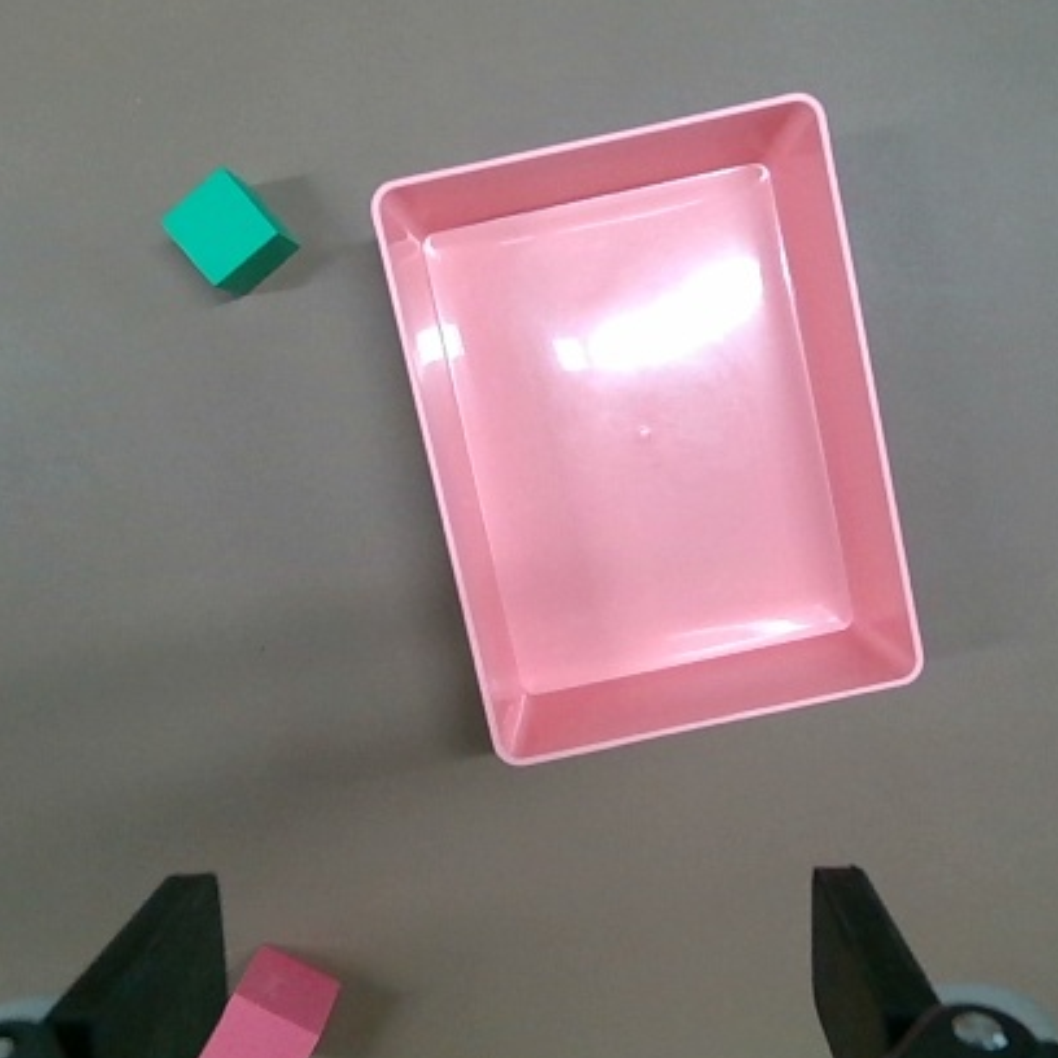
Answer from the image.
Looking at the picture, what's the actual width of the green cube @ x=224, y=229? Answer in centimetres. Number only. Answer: 5.9
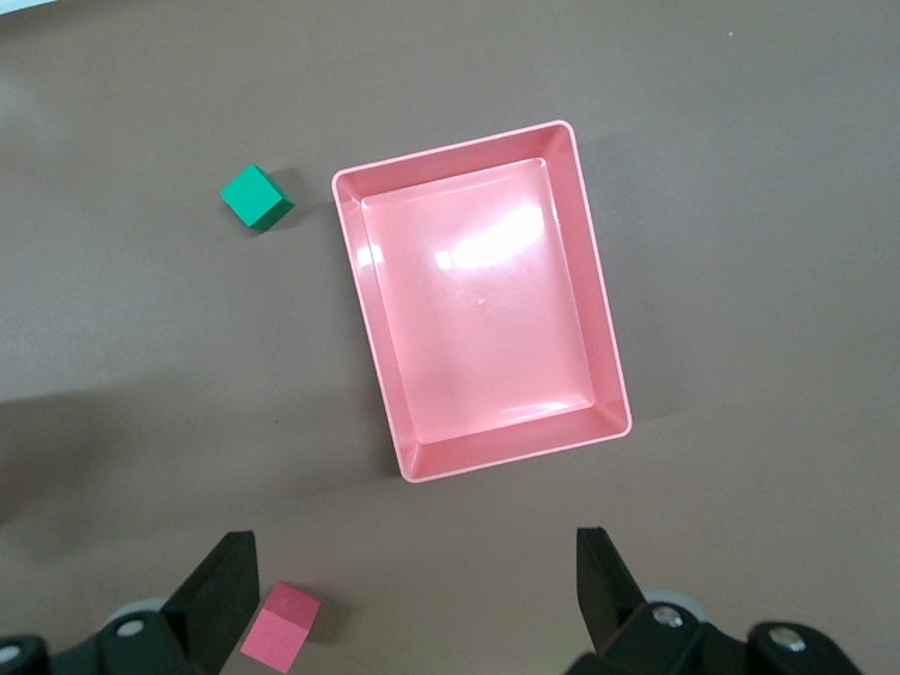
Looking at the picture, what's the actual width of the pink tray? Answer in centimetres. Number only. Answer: 24.4
